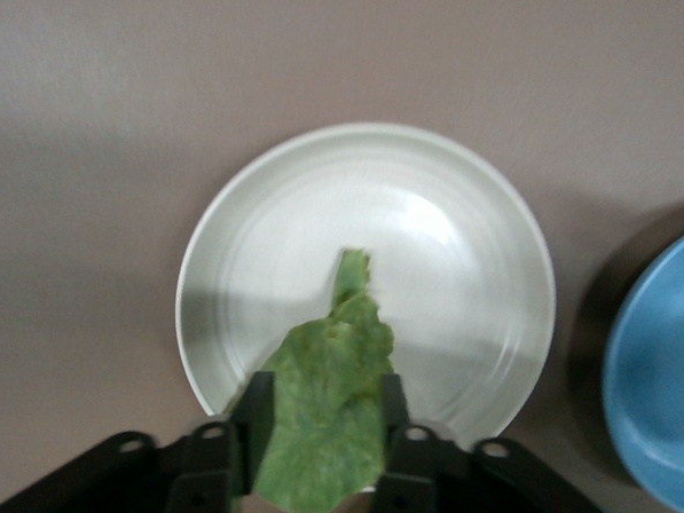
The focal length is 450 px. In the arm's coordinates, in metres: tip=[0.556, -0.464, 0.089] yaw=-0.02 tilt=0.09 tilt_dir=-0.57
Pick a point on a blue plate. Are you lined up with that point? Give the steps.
Blue plate: pixel (660, 380)
Where the gripper would land: (325, 391)
Error right in the picture ≈ 0.193 m
Error up in the picture ≈ -0.032 m (measured in the arm's xy plane; from this camera angle, the point appears above the landing spot)
Picture right, in the arm's axes = (cos(yaw), sin(yaw)) = (cos(-0.02), sin(-0.02)) = (1.000, -0.020)
Picture up, in the arm's axes = (-sin(yaw), cos(yaw)) = (0.020, 1.000)
Move = error right × picture right + error up × picture up = 0.193 × (1.000, -0.020) + (-0.032) × (0.020, 1.000) = (0.192, -0.036) m
Goal = tip + move = (0.556, -0.464) + (0.192, -0.036) = (0.748, -0.500) m
Length of the move = √(0.192² + (-0.036)²) = 0.195 m
Lined up (within 0.02 m)? 0.195 ≥ 0.02, so no
